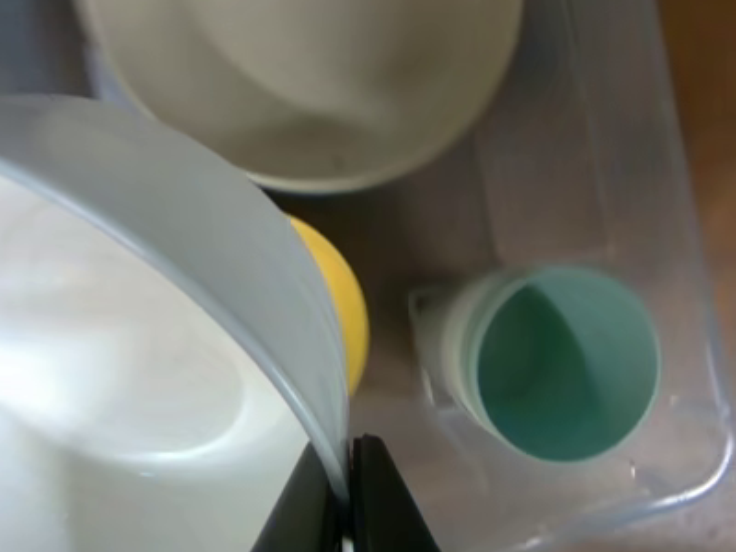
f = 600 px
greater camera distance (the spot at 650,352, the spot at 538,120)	the spot at 538,120
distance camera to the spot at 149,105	25.9 cm
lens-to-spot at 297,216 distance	34.0 cm
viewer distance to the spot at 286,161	29.5 cm
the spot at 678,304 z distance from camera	39.0 cm
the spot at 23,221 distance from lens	12.3 cm
